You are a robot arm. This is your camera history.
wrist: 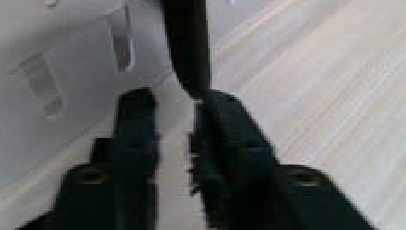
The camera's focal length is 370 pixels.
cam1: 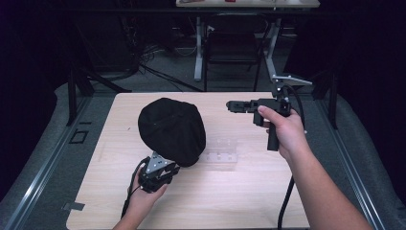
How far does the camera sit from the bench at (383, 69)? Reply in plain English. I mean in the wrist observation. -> About 23.8 cm.
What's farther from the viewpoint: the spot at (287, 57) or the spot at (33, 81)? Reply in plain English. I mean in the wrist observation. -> I'd go with the spot at (287, 57).
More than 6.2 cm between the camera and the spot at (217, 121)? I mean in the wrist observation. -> Yes
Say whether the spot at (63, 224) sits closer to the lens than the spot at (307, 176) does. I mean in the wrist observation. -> Yes
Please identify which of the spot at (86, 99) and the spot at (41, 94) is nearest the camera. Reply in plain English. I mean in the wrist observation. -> Looks like the spot at (41, 94).
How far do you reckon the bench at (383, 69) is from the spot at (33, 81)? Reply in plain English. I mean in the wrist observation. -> Close to 20.1 cm.
